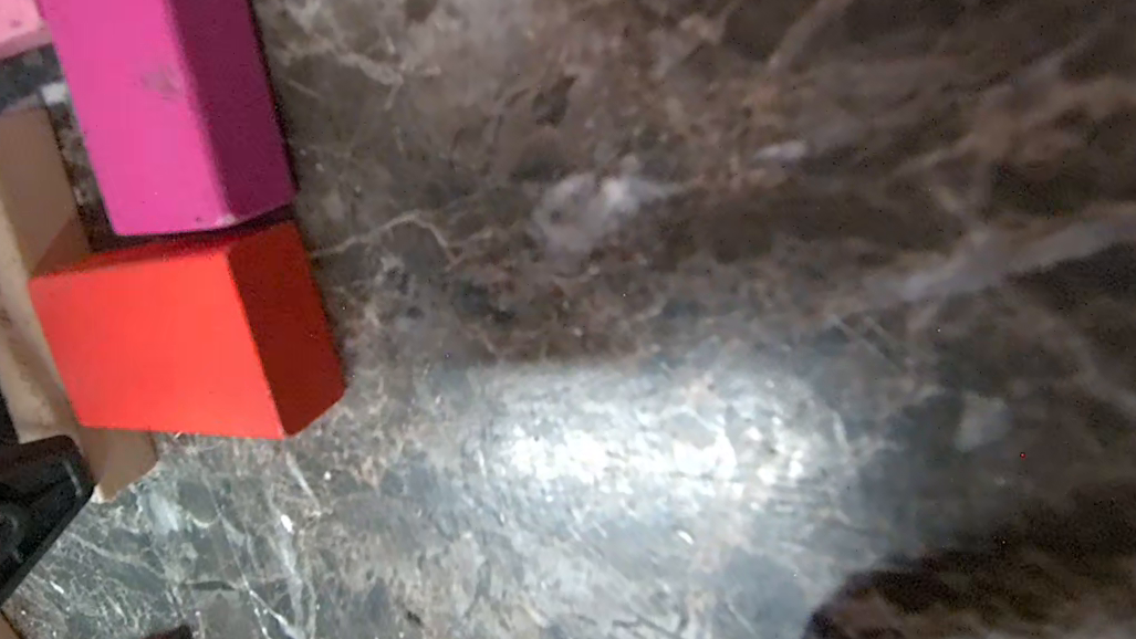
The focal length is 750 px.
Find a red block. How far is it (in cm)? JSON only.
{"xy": [190, 339], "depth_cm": 11.8}
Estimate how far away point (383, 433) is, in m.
0.126
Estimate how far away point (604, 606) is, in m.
0.112
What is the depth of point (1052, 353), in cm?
7.2
